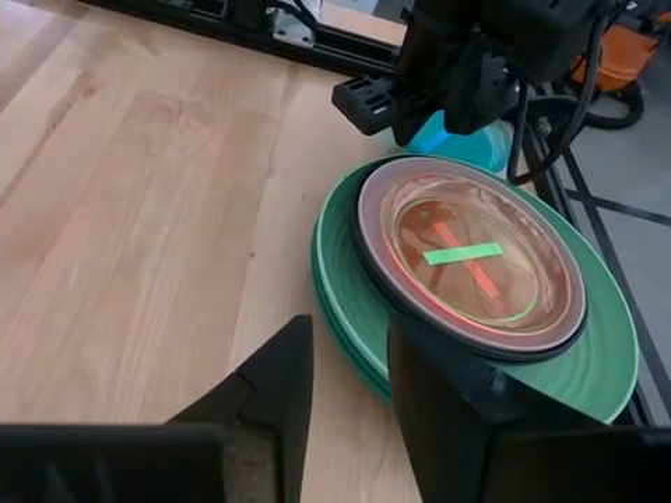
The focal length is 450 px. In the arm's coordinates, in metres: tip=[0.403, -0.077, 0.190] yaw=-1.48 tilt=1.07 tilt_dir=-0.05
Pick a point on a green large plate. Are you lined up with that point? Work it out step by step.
Green large plate: pixel (589, 377)
Where the gripper would land if it went straight down: (241, 501)
Error right in the image ~ 0.228 m
Error up in the image ~ 0.076 m
Image right, in the arm's axes = (cos(yaw), sin(yaw)) = (cos(-1.48), sin(-1.48)) = (0.091, -0.996)
Image up, in the arm's axes = (-sin(yaw), cos(yaw)) = (0.996, 0.091)
Move = error right * image right + error up * image up = 0.228 * (0.091, -0.996) + 0.076 * (0.996, 0.091) = (0.096, -0.220) m
Target = tip + move = (0.403, -0.077) + (0.096, -0.220) = (0.499, -0.297) m
Distance to move = sqrt(0.096**2 + (-0.220)**2) = 0.240 m
Lined up (within 0.02 m)? 0.240 >= 0.02, so no
